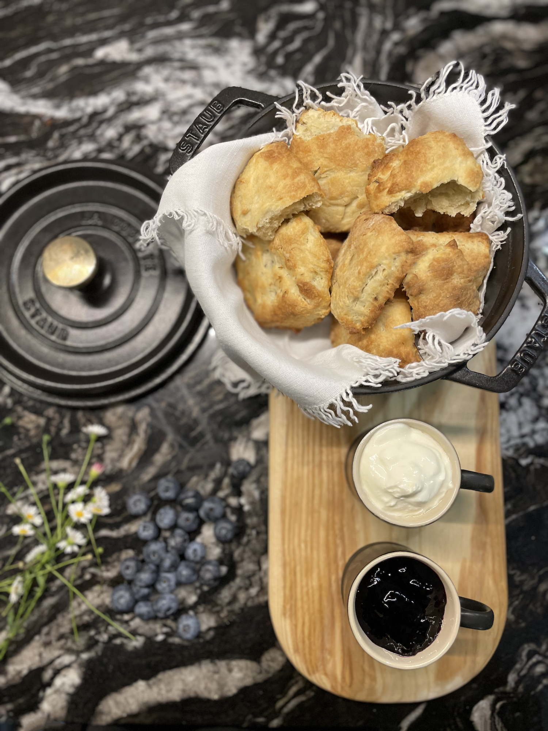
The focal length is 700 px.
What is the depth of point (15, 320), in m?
0.624
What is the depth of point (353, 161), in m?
0.462
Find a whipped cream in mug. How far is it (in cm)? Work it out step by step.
Pixel: (404, 470)
Opposite edges: (366, 442), (442, 497)
Size in pixels = √((442 − 366)² + (497 − 442)²) = 94 px
Real size ≈ 6.7 cm
Distance = focal length × real size / size in pixels = 700 × 6.7 / 94 = 49.9 cm
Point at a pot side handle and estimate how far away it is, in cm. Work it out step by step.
Pixel: (213, 119)
Opposite edges: (169, 160), (261, 91)
Size in pixels = √((261 − 169)² + (160 − 91)²) = 115 px
Real size ≈ 7.7 cm
Distance = focal length × real size / size in pixels = 700 × 7.7 / 115 = 46.9 cm
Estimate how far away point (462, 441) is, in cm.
56.0
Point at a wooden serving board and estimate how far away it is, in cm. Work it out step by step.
Pixel: (350, 527)
Opposite edges: (347, 696), (411, 389)
Size in pixels = √((411 − 347)² + (696 − 389)²) = 314 px
Real size ≈ 24.8 cm
Distance = focal length × real size / size in pixels = 700 × 24.8 / 314 = 55.3 cm
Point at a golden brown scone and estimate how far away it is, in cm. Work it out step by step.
Pixel: (336, 164)
Opposite edges: (327, 112), (347, 230)
Size in pixels = √((347 − 327)² + (230 − 112)²) = 120 px
Real size ≈ 8.0 cm
Distance = focal length × real size / size in pixels = 700 × 8.0 / 120 = 46.7 cm
